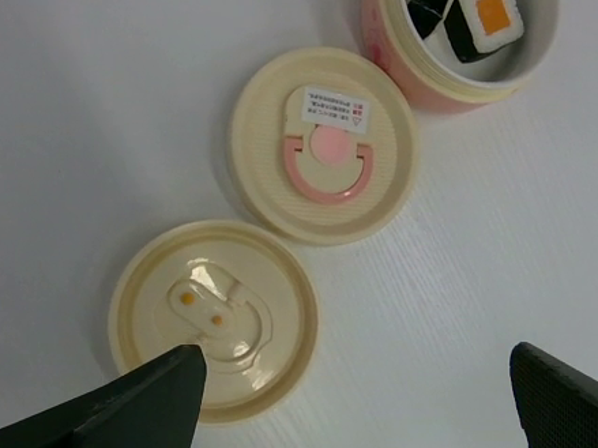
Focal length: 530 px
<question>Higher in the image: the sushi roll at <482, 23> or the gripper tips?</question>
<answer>the sushi roll at <482, 23></answer>
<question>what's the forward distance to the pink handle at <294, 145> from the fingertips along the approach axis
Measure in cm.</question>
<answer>approx. 17.8 cm</answer>
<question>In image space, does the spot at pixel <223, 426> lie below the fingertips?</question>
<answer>yes</answer>
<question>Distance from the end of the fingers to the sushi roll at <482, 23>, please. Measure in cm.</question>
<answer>approx. 25.9 cm</answer>
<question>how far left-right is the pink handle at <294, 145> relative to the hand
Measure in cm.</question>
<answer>left: 3.4 cm</answer>
